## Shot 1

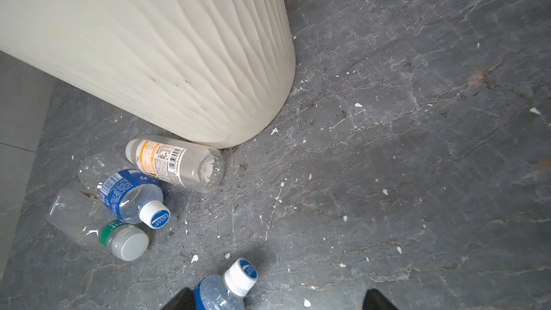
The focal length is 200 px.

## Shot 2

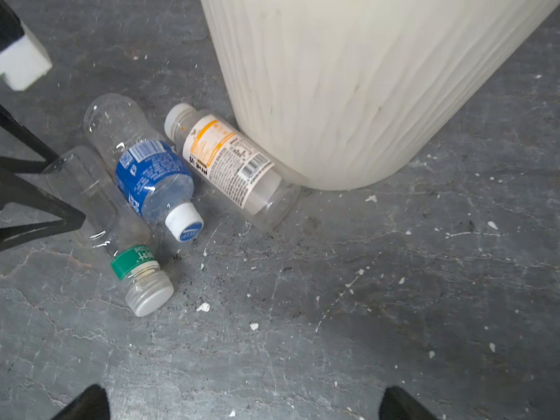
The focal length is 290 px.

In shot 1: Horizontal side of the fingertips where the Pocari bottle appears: left
